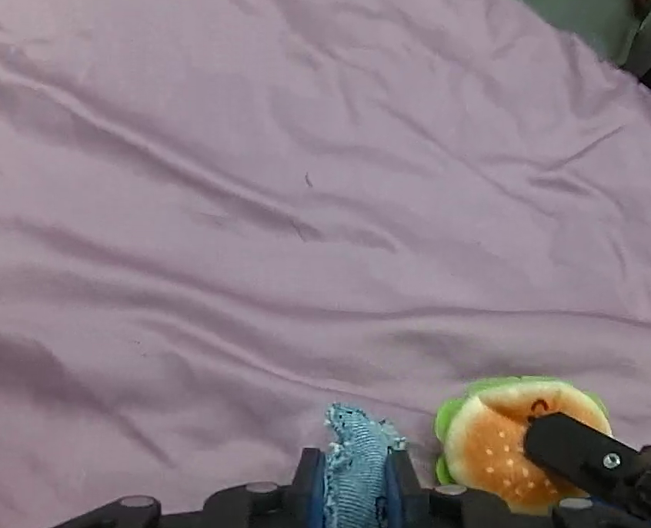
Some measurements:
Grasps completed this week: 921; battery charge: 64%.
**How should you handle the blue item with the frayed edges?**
Gently, without snagging loose threads.

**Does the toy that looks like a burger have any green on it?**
Yes, it has green around its edge.

**So how far away from us is the denim toy at pixel (360, 492) in this picture? Answer in a sentence.**
The camera is 12.8 cm from the denim toy at pixel (360, 492).

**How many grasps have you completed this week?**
I have completed 921 grasps this week.

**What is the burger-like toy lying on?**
It is lying on a wrinkled pinkish-purple cloth.

